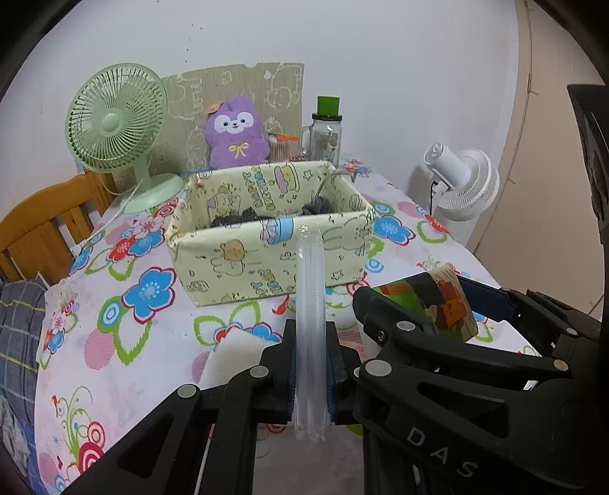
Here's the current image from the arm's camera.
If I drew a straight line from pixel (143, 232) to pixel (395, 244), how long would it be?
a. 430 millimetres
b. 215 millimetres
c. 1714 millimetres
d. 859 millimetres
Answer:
a.
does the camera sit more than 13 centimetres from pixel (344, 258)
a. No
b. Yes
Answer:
b.
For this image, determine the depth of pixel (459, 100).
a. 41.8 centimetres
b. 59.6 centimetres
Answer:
b.
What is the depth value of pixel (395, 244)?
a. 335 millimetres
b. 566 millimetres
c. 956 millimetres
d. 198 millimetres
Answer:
a.
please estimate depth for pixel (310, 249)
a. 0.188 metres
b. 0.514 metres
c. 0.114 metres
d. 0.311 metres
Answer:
c.
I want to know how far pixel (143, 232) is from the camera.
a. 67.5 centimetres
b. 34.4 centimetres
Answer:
b.
